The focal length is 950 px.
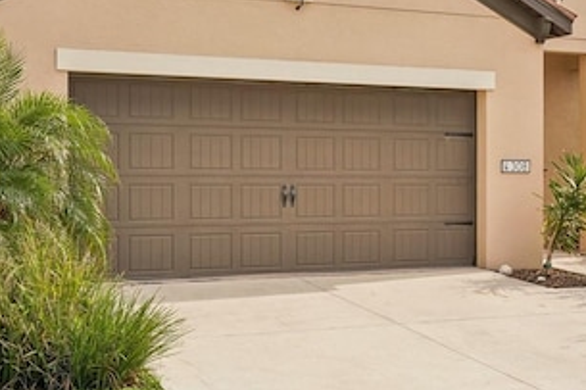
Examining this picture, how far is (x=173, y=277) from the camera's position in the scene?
1177 centimetres

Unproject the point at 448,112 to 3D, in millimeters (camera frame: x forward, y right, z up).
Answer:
(13123, 2174, 1153)

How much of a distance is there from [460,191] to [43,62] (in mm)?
5820

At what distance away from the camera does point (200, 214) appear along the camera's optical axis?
1189 cm

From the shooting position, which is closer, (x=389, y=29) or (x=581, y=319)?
(x=581, y=319)

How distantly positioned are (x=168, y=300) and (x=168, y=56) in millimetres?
3003

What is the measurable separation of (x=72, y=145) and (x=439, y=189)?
5.97 metres

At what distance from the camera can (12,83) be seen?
970 cm

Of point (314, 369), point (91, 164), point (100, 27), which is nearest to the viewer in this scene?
point (314, 369)

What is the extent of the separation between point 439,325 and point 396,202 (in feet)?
12.7

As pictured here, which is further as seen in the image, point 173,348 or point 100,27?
point 100,27

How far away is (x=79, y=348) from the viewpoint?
6426 mm

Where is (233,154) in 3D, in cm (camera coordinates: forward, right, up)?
(1199, -74, 51)

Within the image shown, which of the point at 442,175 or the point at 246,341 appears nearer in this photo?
the point at 246,341

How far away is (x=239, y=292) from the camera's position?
10.9 metres

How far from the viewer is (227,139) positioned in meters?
12.0

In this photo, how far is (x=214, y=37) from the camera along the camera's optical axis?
38.1 feet

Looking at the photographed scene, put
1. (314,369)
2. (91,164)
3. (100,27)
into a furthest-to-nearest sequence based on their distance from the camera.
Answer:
(100,27), (91,164), (314,369)

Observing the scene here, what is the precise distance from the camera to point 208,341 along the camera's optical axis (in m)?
8.44

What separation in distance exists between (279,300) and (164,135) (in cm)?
269

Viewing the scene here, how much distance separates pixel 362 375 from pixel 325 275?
5014 millimetres

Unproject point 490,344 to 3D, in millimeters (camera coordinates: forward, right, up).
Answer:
(8380, 1766, -1337)

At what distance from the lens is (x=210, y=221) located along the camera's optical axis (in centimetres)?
1193
